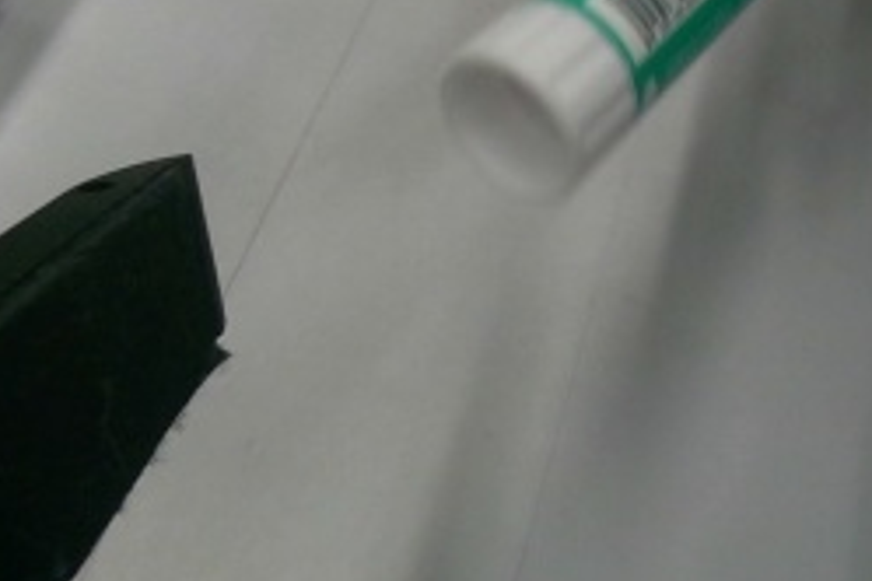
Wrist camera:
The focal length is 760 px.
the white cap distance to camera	0.106 m.
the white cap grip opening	0.026 m.
